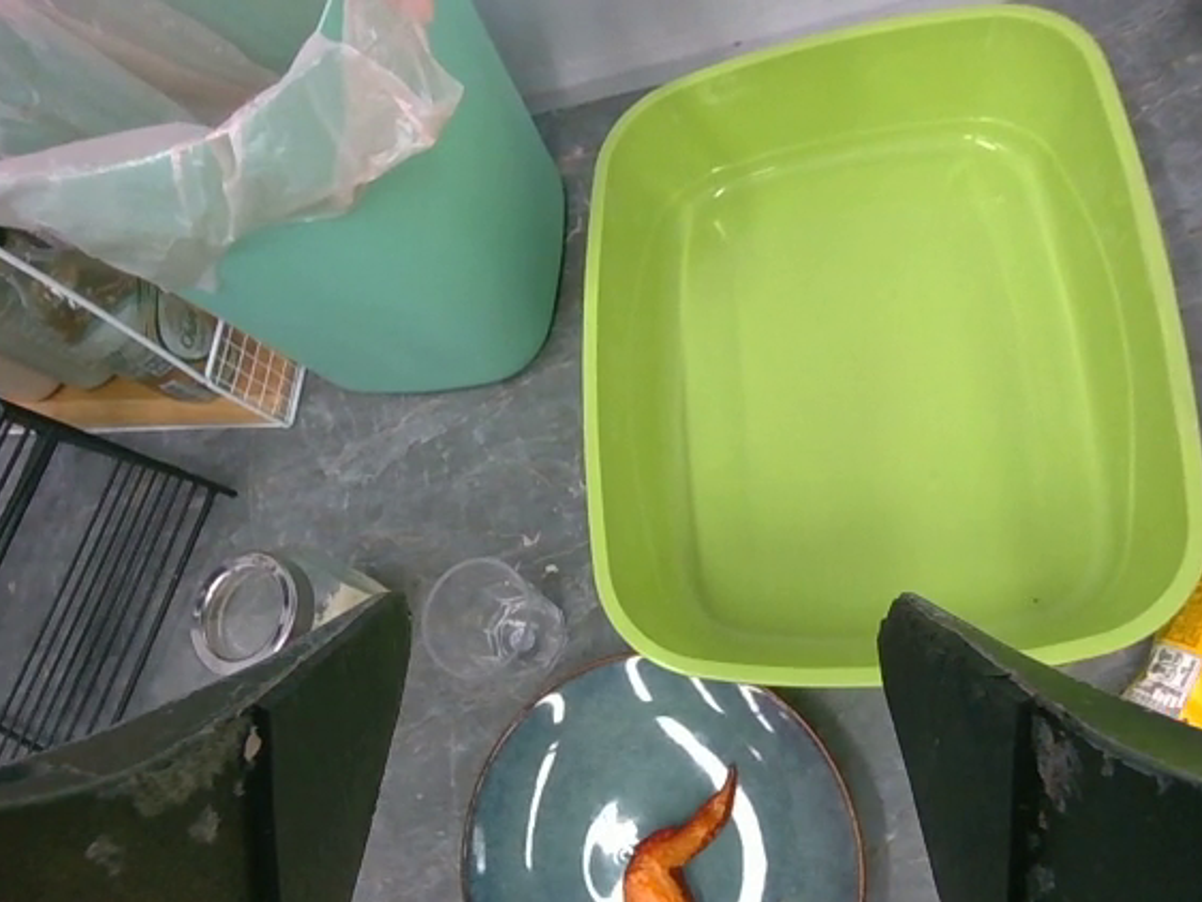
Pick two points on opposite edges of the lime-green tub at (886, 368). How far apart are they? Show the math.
Actual span: about 28.2 cm
Edges: (585, 384), (1178, 316)
Span in pixels = sqrt((1178 - 585)^2 + (384 - 316)^2) = 597 px
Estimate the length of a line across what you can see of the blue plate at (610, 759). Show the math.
Actual span: about 20.9 cm
Edges: (465, 841), (858, 841)
Span in pixels = 858 - 465 = 393 px
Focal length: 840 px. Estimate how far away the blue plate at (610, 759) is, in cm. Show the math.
Depth = focal length * actual span / span in pixels = 840 * 20.9 / 393 = 44.7 cm
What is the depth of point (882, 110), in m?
0.498
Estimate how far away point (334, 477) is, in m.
0.580
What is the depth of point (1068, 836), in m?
0.085
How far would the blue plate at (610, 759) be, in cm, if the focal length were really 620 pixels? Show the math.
Depth = focal length * actual span / span in pixels = 620 * 20.9 / 393 = 33.0 cm
